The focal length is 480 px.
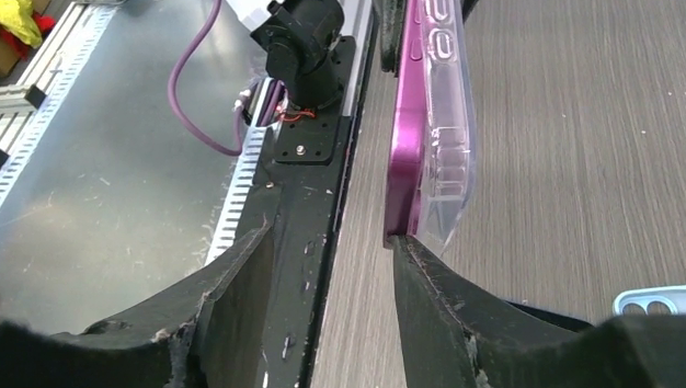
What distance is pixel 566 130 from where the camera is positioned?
0.476 metres

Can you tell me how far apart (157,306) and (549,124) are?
0.478m

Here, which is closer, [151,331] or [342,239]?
[151,331]

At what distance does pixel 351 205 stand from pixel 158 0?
558 millimetres

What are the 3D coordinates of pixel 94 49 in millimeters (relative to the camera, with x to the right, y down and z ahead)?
(-406, -236, 764)

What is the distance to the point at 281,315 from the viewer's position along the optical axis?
0.449m

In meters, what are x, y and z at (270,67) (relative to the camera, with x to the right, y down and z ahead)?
(-0.078, -0.135, 0.503)

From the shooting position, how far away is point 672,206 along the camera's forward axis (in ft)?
1.349

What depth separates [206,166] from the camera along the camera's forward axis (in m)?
0.571

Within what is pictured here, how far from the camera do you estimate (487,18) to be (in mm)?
585

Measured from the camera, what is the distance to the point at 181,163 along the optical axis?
583 millimetres

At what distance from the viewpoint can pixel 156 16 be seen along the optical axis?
30.32 inches

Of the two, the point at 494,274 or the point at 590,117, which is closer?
the point at 494,274

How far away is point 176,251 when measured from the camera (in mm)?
514

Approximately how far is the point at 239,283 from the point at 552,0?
0.606 meters

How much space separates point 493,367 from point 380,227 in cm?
42.0

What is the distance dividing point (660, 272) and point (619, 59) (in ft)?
0.797

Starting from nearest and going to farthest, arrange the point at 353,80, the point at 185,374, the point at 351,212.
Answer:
1. the point at 185,374
2. the point at 351,212
3. the point at 353,80

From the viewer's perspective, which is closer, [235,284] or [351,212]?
[235,284]

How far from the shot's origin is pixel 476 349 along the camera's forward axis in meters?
0.060

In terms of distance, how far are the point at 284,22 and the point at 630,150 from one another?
350mm

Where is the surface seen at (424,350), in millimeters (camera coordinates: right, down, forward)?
(16, 30, 92)

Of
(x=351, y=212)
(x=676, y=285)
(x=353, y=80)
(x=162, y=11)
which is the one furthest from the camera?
(x=162, y=11)
